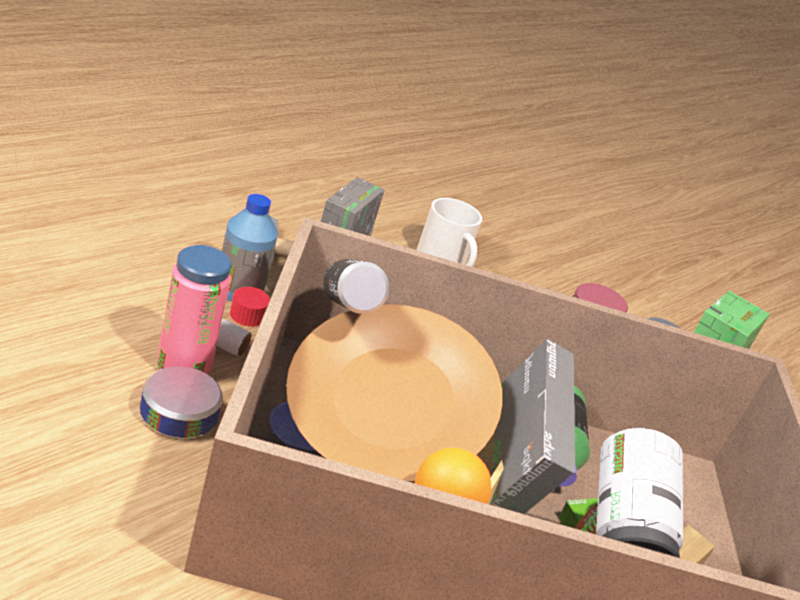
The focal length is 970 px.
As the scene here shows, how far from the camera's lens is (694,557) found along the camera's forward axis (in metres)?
1.054

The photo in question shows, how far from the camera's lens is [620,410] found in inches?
48.32

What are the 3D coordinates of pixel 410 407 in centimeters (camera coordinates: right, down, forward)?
(1.1, 11.1, 100.9)

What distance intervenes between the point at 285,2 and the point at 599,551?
5.792 feet

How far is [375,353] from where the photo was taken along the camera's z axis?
3.449 feet

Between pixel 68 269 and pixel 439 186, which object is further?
pixel 439 186

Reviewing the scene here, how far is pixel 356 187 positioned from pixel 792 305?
0.901 metres

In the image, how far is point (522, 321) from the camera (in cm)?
117.2

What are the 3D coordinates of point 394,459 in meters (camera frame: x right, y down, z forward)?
(-0.005, 0.157, 0.960)

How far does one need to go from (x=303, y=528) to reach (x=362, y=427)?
0.532ft

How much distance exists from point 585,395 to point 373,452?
365 millimetres

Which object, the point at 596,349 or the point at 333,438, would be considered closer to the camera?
the point at 333,438

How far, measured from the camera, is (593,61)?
257.0 centimetres

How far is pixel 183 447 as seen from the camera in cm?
102.3

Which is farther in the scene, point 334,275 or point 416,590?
point 334,275

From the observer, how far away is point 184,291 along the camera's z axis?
103.5 centimetres

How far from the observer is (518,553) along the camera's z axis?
839mm

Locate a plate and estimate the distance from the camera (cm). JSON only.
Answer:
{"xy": [393, 389], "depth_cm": 102.2}
